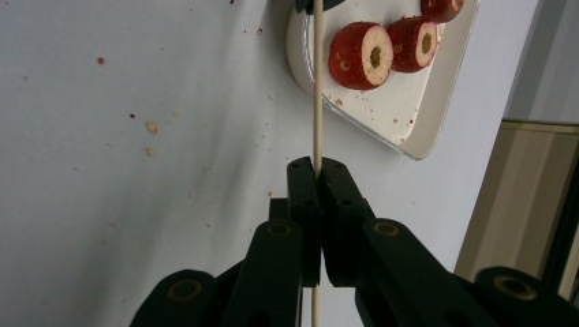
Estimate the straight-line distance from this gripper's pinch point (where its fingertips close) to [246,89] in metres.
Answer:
0.044

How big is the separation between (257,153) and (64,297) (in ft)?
0.263

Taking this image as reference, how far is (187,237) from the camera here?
11.3 cm

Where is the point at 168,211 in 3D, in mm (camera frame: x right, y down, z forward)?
(-43, 17, 105)

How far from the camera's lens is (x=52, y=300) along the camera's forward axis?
86 mm

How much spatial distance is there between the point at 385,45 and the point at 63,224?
0.141 metres

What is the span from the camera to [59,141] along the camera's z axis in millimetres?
80

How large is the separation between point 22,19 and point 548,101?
66.05 inches

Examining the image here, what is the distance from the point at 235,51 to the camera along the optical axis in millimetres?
111

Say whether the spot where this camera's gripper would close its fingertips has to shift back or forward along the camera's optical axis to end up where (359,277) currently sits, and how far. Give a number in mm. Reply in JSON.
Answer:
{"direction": "back", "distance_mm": 39}

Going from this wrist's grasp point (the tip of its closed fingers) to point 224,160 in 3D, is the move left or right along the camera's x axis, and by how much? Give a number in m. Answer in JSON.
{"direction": "left", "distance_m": 0.034}

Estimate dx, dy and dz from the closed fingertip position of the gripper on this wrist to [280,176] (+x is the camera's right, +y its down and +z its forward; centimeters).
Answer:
(-1.3, 0.0, 2.8)

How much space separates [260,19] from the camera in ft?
0.378

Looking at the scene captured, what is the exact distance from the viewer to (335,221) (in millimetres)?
75

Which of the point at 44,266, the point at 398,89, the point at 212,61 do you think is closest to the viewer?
the point at 44,266

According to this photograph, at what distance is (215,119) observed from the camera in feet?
0.362

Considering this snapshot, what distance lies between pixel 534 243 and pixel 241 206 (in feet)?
4.301

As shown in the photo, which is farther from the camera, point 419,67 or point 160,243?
point 419,67

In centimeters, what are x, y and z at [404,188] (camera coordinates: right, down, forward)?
(9.2, 2.0, 23.5)

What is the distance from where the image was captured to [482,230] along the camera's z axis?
1.170 meters

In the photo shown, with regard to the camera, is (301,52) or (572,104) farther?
(572,104)

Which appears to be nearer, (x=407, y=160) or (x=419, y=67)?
(x=419, y=67)

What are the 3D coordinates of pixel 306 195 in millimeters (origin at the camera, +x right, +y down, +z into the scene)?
(5, 9, 80)

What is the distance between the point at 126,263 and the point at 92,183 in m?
0.030

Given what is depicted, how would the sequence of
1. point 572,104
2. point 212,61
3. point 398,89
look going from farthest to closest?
1. point 572,104
2. point 398,89
3. point 212,61

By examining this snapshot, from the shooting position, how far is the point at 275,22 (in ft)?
0.393

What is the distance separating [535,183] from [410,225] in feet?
3.817
